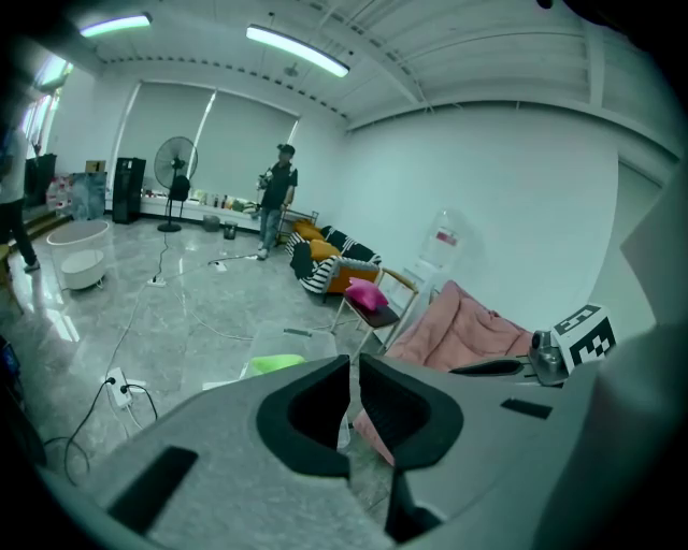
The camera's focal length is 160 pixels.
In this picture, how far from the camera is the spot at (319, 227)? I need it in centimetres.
327.7 centimetres

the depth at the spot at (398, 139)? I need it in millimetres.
1825 millimetres

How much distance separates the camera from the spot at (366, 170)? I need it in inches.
91.2 inches

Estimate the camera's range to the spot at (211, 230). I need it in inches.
88.2 inches

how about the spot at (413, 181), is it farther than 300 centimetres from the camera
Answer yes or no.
No

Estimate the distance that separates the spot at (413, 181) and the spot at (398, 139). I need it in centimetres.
84.4 centimetres

